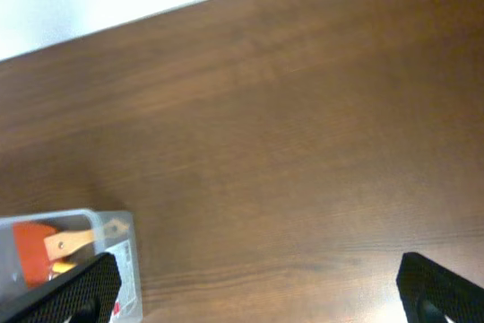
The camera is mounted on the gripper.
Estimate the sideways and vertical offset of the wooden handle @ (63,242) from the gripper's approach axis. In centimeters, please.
left 28.1 cm, down 21.3 cm
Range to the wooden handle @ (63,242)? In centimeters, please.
42.1 cm
